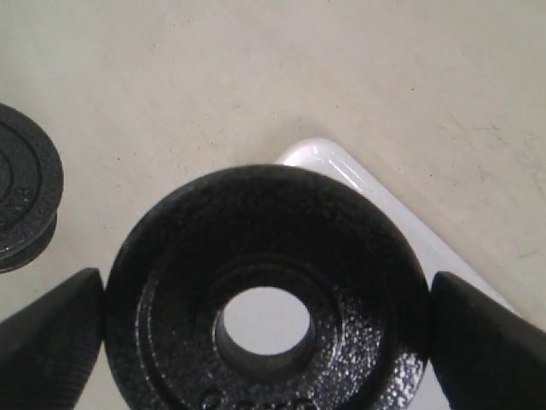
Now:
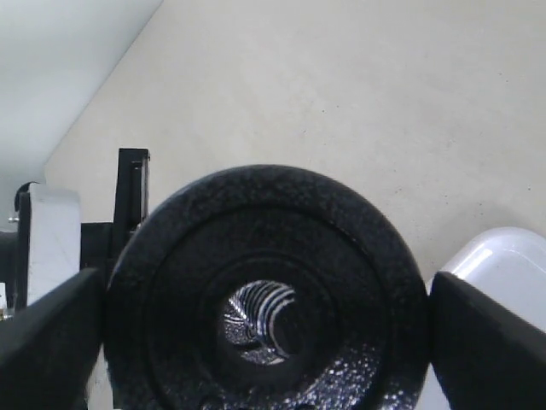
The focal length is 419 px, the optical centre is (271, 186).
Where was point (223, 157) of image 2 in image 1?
[69, 68]
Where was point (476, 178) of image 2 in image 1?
[299, 97]
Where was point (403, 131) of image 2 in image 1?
[245, 51]
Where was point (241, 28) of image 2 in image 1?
out of view
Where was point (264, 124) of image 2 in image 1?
[114, 35]
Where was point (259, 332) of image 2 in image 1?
out of view
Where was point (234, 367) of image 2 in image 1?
moved
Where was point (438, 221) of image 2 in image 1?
[265, 134]
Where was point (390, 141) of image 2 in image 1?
[233, 59]
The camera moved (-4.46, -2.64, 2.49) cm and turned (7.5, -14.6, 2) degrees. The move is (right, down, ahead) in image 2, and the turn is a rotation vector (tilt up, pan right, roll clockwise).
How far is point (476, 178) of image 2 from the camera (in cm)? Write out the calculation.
Same point in image 1: (299, 97)
Lens distortion: small
Corrected for the turn = (299, 97) rotated by (-7.5, 14.6, -2) degrees = (407, 148)
Shift in x = 407 - 476 = -69 px
Pixels from centre = 407 - 271 = 136 px
Depth = (focal length · move right - pixels from centre · move ahead) / shift = (419 · (-4.46) - 136 · 2.49) / (-69) = (-1868.74 - 338.64) / (-69) = -2207.38 / (-69) = 32.0 cm
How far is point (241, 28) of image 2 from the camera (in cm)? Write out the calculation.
Same point in image 1: out of view, so can't triangulate
Estimated depth ≈ 61.6 cm
